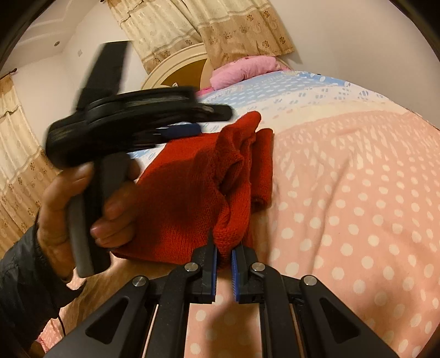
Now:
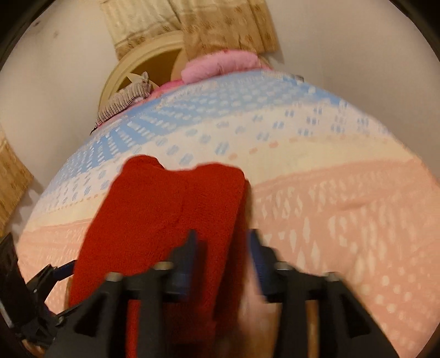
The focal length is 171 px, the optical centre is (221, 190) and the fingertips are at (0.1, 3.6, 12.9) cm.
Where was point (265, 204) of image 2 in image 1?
[285, 140]
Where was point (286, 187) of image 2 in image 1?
[299, 129]
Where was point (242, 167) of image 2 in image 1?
[268, 126]
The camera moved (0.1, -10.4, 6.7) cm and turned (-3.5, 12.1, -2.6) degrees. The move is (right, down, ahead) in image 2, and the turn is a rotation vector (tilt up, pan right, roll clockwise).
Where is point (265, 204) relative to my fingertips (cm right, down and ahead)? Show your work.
Same point in image 1: (285, 140)
Lens distortion: too large to triangulate
Depth by eye ~ 18.2 cm
Right of the camera = (x - centre x) * depth / focal length = (265 - 221) * 18.2 / 171 = 4.7 cm
Down from the camera = (y - centre y) * depth / focal length = (204 - 190) * 18.2 / 171 = 1.5 cm
Offset = (right, down, depth) - fingertips = (4.7, 1.5, 18.2) - (0.1, 3.6, 12.9) = (4.6, -2.1, 5.3) cm
Would the fingertips close on that exact spot? no
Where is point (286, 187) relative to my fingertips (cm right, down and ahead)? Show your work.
Same point in image 1: (299, 129)
Lens distortion: too large to triangulate
Depth by eye ~ 18.8 cm
Right of the camera ~ 7.5 cm
Down from the camera ~ -0.2 cm
Offset = (right, down, depth) - fingertips = (7.5, -0.2, 18.8) - (0.1, 3.6, 12.9) = (7.4, -3.8, 5.9) cm
Would the fingertips close on that exact spot? no
